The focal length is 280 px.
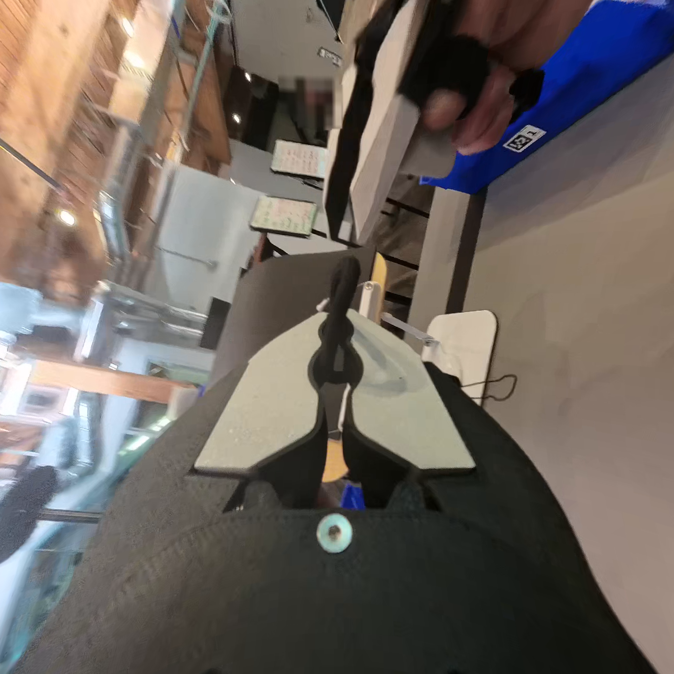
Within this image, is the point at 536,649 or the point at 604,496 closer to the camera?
the point at 536,649

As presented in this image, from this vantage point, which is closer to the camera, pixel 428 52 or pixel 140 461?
pixel 140 461

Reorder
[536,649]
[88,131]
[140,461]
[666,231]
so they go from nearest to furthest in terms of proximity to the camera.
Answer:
[536,649], [140,461], [666,231], [88,131]

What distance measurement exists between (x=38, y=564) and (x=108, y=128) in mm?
4890

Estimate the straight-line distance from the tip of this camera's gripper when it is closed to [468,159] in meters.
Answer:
0.428

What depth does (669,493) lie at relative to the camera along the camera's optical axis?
0.201 metres

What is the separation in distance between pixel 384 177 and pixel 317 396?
0.119 metres

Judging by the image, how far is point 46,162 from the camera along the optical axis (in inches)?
92.00

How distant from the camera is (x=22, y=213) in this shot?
2.271 metres

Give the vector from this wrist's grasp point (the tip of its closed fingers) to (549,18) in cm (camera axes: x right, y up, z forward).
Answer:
(11.2, 15.8, 0.7)

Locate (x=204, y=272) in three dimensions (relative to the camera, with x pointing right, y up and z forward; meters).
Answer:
(-2.037, 0.996, 4.347)

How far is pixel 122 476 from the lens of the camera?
418.5 cm

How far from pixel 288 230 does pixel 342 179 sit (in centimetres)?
137.7

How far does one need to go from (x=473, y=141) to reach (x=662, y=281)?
0.660 feet

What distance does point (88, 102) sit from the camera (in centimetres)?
265.1

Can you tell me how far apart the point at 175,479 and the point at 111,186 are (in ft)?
11.911

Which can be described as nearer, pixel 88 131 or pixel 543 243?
pixel 543 243

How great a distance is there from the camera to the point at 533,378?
0.320 metres

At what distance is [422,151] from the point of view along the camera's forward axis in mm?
153

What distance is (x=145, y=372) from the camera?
142.39 inches

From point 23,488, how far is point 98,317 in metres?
1.687

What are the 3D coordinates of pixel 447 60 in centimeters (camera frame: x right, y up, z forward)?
(5.0, 12.7, 13.0)

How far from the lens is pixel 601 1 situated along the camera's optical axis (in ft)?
0.753

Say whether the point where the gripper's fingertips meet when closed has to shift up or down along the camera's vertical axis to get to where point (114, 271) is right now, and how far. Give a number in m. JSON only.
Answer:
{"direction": "up", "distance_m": 0.697}

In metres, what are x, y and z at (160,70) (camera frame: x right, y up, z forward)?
(-1.749, 2.642, 2.799)

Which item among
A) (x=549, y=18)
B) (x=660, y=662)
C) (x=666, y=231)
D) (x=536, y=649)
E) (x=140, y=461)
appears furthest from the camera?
(x=666, y=231)

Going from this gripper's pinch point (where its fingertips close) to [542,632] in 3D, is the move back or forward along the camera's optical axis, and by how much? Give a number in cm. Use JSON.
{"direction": "back", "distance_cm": 10.4}
